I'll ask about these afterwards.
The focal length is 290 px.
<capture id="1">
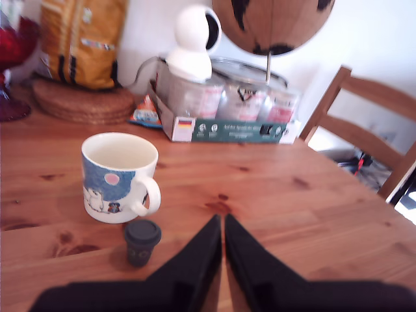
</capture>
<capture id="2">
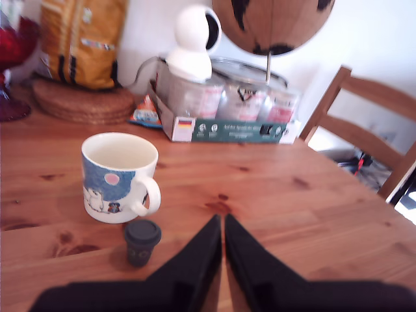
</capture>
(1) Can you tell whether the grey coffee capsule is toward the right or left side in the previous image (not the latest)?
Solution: left
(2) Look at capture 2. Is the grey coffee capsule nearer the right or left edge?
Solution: left
